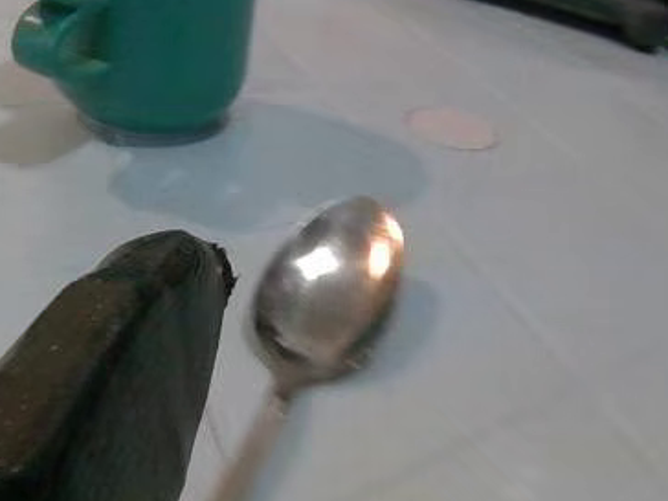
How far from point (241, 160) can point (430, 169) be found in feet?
0.27

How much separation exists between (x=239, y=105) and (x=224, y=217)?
0.10m

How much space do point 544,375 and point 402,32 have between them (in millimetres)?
323

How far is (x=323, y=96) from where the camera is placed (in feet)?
1.23

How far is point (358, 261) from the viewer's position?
0.681ft

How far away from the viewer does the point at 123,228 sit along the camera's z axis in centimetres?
25.4

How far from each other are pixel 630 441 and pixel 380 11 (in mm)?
391

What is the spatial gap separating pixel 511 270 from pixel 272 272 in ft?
0.32

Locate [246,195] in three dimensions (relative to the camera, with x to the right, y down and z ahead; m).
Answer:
(-0.031, -0.021, 0.284)

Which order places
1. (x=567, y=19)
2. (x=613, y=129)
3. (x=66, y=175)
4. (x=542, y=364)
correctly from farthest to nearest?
(x=567, y=19), (x=613, y=129), (x=66, y=175), (x=542, y=364)

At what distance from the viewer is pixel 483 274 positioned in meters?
0.26

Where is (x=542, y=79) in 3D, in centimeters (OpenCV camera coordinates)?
(13.2, -10.8, 46.2)

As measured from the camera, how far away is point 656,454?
0.20 meters

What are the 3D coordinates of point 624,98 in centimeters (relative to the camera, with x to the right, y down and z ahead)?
(18.7, -9.8, 46.2)

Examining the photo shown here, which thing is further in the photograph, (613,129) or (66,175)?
(613,129)

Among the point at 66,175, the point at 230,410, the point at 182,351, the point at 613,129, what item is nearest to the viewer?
the point at 182,351

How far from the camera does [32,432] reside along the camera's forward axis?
62 millimetres

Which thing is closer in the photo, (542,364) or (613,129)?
(542,364)

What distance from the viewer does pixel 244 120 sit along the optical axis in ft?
1.11

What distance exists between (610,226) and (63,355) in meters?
0.28

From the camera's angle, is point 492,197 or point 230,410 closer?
point 230,410

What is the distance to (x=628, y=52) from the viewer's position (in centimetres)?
55.5

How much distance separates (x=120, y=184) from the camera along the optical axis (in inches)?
10.88
